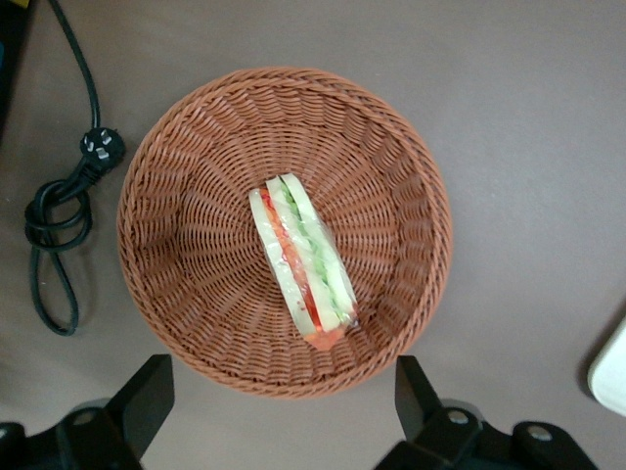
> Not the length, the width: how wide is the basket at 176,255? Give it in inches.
11.3 inches wide.
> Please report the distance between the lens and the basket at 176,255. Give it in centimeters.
Its depth is about 37.9 centimeters.
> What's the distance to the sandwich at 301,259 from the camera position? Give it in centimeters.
Depth: 29.3 centimeters.
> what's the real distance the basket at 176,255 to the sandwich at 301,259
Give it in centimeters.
About 15.4 centimeters.
